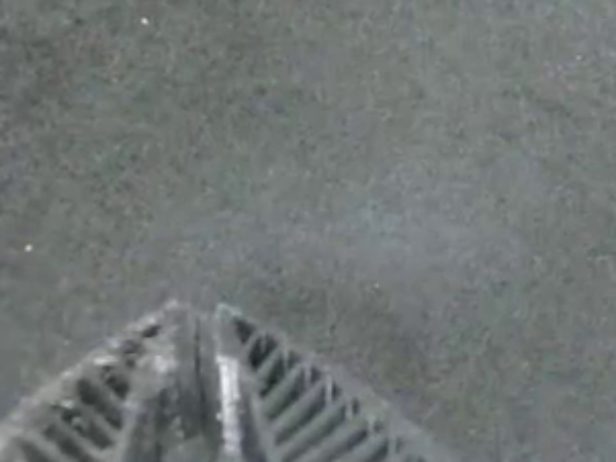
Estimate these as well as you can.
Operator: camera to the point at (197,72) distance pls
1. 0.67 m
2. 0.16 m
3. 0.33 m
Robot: 2
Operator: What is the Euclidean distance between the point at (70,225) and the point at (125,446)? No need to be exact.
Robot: 0.06 m
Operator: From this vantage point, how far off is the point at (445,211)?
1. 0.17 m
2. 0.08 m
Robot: 1
